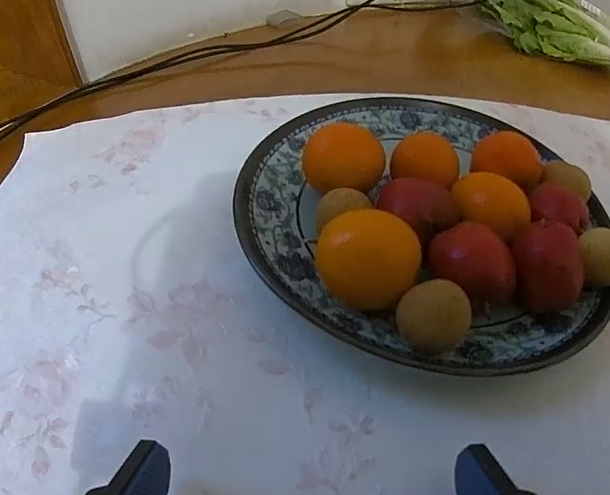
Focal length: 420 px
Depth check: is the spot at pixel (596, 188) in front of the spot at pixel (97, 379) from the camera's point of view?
no
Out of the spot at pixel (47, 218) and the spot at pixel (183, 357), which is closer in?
The spot at pixel (183, 357), by the look of it.
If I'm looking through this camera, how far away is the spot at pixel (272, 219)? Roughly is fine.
Its depth is about 18 cm.
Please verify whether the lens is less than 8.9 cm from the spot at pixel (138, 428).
no
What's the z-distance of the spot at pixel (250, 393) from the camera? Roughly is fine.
Close to 13 cm.
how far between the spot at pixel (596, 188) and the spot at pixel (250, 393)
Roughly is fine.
I'd say 23 cm.
